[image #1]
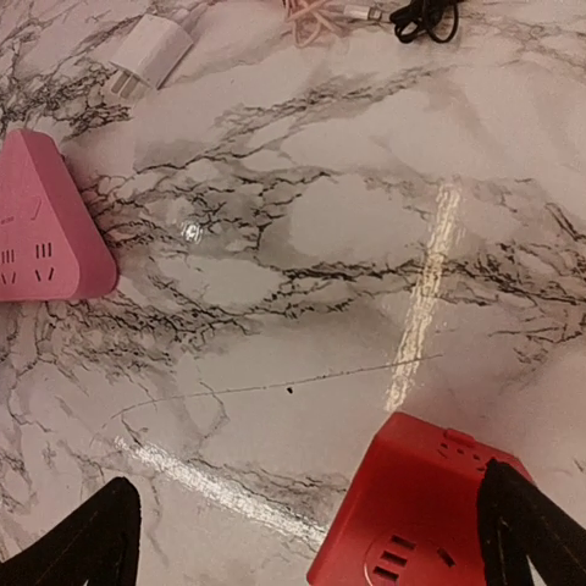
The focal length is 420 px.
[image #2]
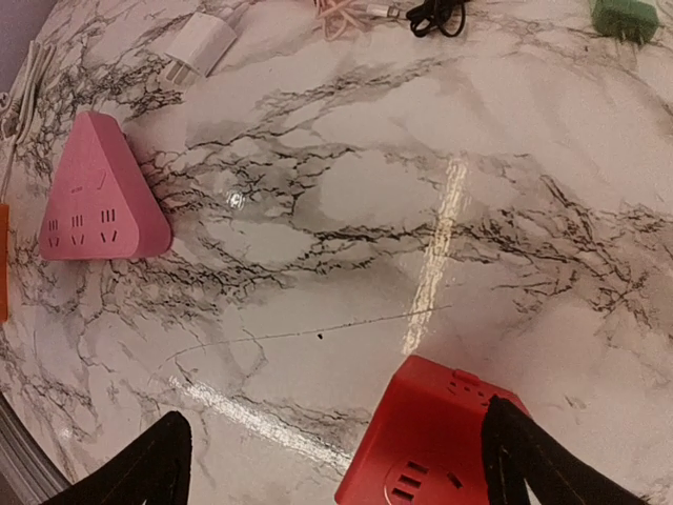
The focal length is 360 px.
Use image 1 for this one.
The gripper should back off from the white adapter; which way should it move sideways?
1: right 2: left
1
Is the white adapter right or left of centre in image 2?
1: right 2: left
2
